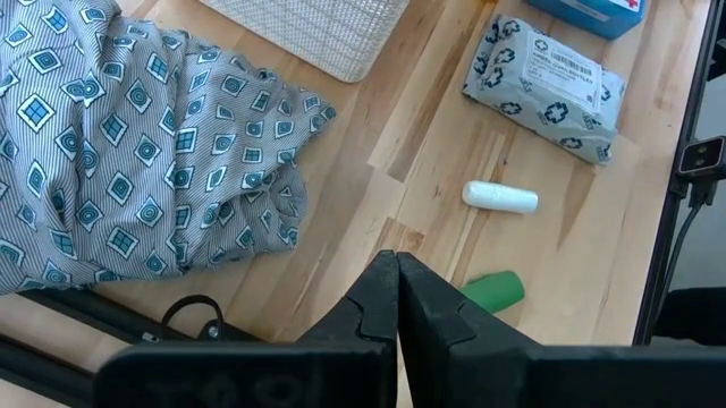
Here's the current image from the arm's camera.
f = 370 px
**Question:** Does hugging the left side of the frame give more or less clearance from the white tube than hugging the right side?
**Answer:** more

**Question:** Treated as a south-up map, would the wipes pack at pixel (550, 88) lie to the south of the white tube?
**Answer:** yes

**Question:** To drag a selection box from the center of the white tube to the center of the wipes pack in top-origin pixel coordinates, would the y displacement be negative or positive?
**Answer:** negative

